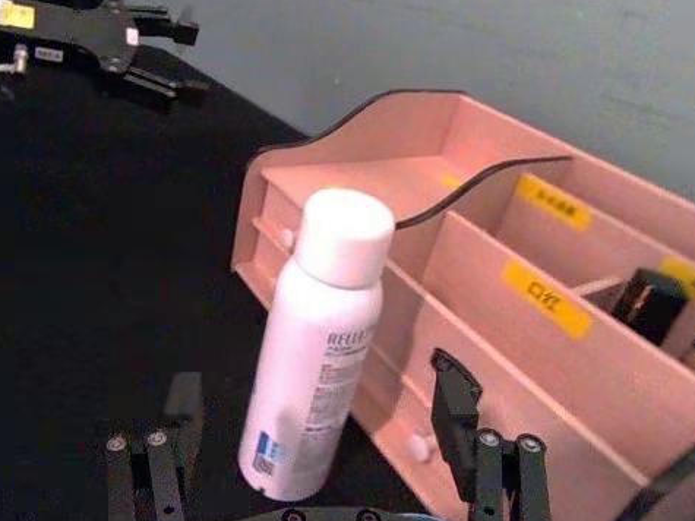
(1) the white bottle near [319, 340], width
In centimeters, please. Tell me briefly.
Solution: 4.2 cm, roughly.
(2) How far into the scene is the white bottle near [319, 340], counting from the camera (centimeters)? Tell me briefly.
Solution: Roughly 22.1 cm.
